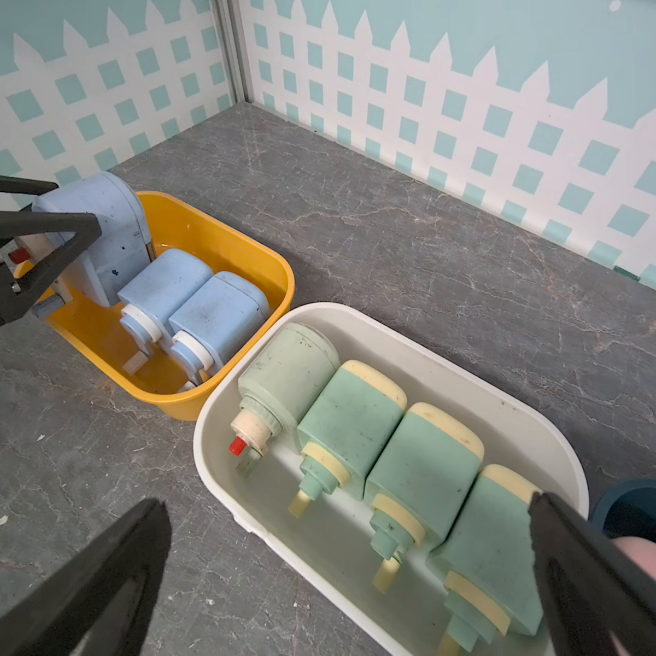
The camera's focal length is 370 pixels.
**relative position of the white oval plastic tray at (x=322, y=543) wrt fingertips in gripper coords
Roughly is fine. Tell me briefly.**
It's 18mm to the left, 167mm down and 107mm forward.

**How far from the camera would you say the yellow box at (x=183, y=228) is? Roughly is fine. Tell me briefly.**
I'd say 407mm.

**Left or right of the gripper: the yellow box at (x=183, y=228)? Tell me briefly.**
My answer: left.

